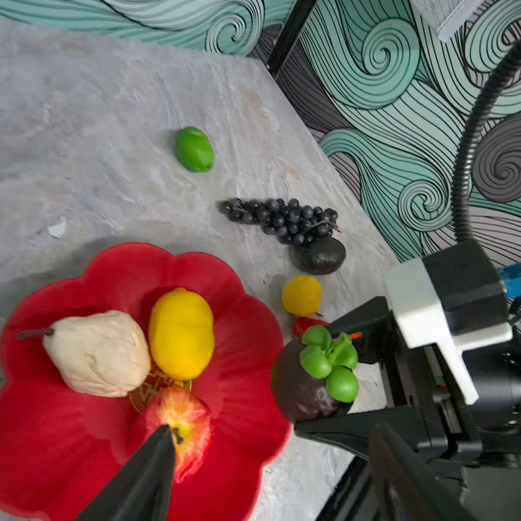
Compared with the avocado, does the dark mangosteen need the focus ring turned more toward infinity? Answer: No.
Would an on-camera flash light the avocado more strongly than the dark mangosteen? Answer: No.
